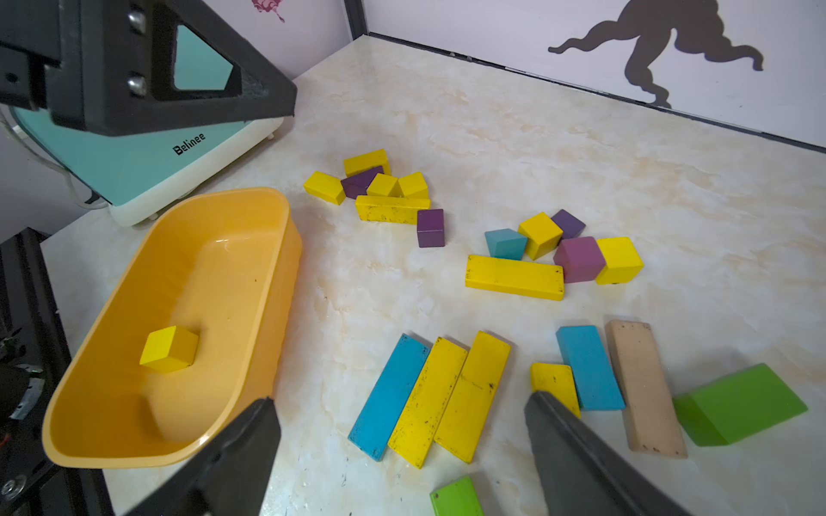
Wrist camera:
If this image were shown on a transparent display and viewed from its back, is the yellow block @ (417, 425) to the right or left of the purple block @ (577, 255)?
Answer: right
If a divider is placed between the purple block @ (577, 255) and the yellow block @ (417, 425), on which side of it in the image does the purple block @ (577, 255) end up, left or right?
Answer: right
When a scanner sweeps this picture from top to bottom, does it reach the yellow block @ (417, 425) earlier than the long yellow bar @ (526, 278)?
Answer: no
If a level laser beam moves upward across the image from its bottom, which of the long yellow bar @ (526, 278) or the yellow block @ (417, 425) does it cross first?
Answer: the yellow block
